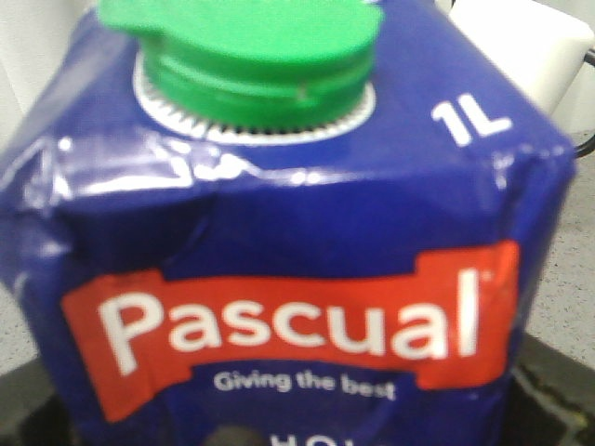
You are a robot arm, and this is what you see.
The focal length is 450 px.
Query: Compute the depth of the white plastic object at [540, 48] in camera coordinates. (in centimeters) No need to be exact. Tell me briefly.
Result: It's roughly 25 cm from the lens.
